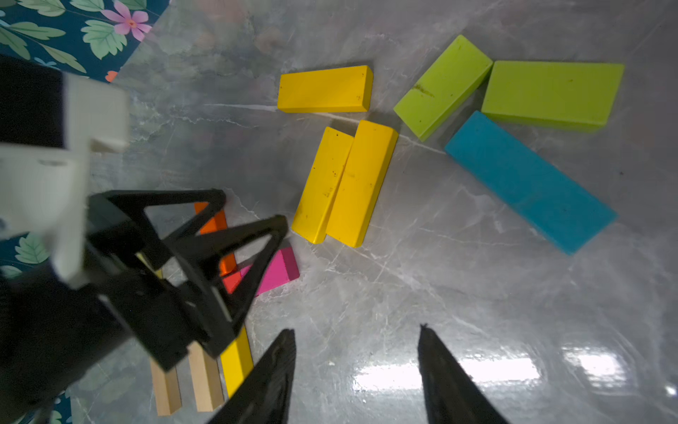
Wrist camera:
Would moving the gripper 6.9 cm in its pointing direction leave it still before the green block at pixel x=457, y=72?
Yes
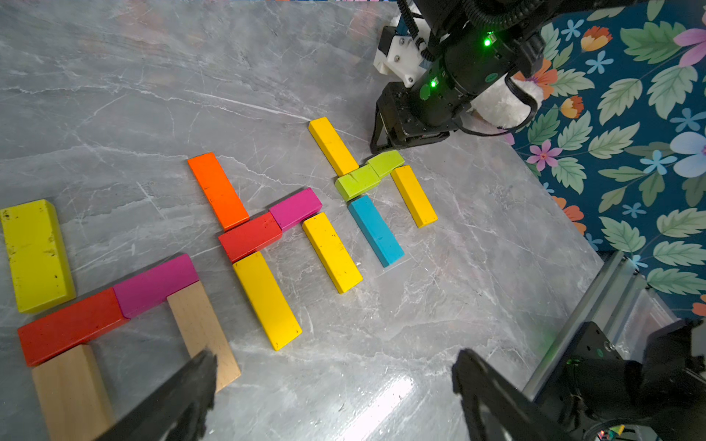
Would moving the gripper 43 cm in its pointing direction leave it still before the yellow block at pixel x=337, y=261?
No
